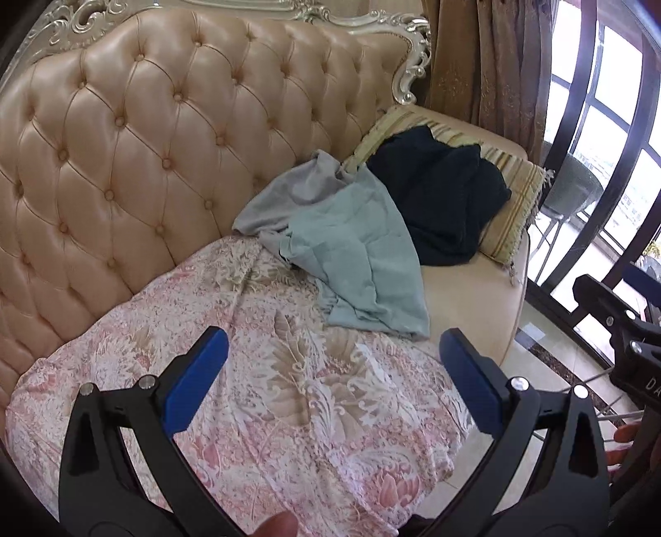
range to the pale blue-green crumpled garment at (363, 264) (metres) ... 0.396
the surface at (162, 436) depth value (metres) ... 0.045
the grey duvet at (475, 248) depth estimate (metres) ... Not in this picture.
